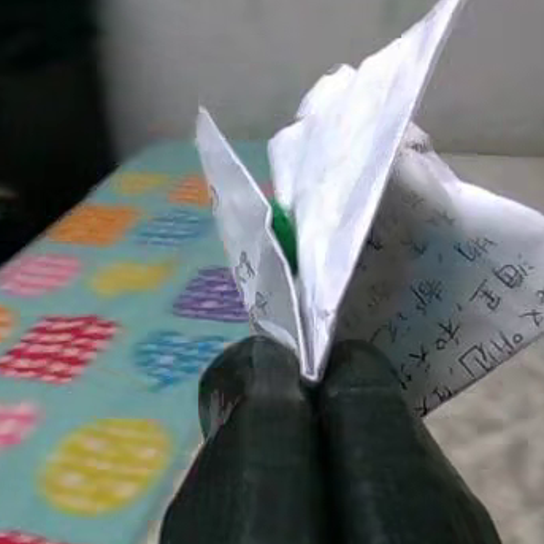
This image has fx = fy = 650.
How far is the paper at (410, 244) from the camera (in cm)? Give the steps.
True span ≈ 5.9 cm
Opposite edges: (312, 89), (489, 370)
Span in pixels = √((489 - 312)² + (370 - 89)²) = 332 px
Depth = focal length × true span / span in pixels = 650 × 5.9 / 332 = 11.6 cm
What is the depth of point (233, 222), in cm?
11.2
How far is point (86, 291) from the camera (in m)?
0.913
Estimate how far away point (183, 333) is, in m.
0.813
